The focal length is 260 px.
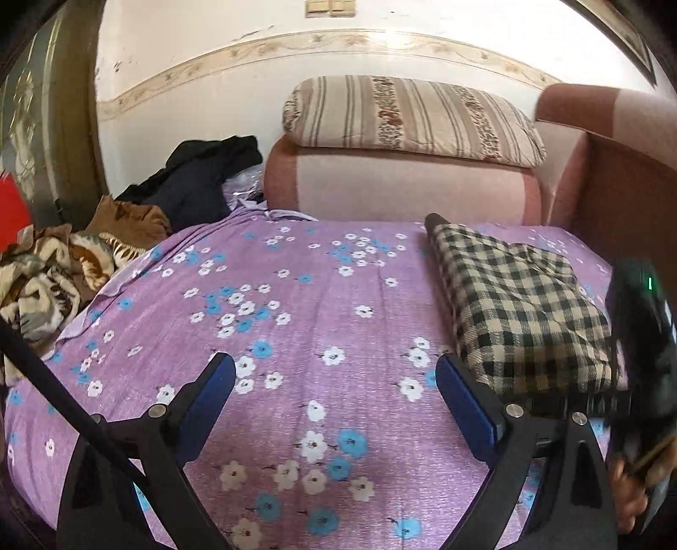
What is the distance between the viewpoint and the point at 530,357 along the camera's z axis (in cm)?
18.9

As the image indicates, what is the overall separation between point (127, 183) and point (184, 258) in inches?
37.68

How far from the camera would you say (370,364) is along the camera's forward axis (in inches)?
10.46

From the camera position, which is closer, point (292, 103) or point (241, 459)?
point (241, 459)

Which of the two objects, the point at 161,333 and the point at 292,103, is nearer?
the point at 161,333

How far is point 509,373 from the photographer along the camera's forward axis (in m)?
0.19

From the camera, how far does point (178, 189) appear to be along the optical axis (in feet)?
1.90

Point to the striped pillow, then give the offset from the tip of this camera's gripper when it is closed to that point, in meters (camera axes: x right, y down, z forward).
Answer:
(411, 114), offset (0.200, -0.483, 0.442)

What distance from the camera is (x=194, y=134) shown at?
0.82m

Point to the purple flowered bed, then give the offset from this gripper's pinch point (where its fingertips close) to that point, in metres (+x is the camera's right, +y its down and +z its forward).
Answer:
[296, 322], offset (-0.050, 0.015, 0.197)

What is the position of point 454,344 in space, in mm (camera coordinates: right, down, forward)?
(139, 72, 279)

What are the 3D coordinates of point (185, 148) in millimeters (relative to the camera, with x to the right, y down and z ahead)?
(-541, -484, 733)

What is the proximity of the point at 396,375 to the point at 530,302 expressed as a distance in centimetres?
19.1

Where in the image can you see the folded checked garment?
[521, 313]

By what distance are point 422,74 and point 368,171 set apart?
0.53 meters

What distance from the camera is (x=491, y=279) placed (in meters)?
0.29

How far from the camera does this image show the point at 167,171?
0.68 m

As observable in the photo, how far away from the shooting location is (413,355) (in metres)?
0.27

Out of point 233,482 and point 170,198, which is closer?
point 233,482

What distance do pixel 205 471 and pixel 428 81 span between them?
1.13 meters
